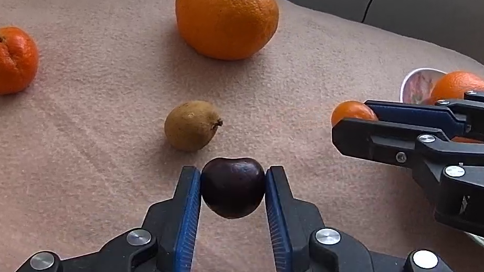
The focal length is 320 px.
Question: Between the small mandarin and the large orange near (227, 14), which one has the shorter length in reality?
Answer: small mandarin

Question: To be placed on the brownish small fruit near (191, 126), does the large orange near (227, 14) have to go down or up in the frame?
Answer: down

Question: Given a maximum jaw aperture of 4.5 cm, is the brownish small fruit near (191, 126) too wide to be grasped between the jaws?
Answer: no

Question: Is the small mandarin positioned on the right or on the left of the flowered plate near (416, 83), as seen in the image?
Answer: left

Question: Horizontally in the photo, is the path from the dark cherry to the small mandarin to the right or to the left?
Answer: left

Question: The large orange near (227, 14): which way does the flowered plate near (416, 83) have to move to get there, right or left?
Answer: left

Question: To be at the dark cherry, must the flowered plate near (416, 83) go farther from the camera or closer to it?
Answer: closer

